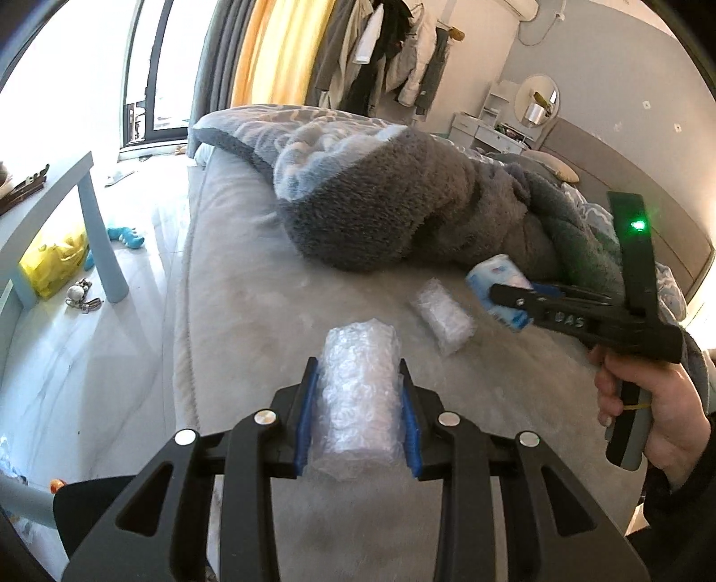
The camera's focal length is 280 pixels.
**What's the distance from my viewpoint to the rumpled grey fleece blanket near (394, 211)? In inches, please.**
Approximately 8.2 inches.

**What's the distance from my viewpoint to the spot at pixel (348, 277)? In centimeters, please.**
It's roughly 25.5 centimeters from the lens.

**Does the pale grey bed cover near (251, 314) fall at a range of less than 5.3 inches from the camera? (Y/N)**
N

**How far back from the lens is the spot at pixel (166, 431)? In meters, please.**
Its depth is about 0.435 meters.

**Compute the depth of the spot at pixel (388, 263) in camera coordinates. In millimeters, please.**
Depth: 271 millimeters.

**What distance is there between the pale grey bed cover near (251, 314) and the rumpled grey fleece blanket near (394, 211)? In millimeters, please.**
It's about 135 millimeters.

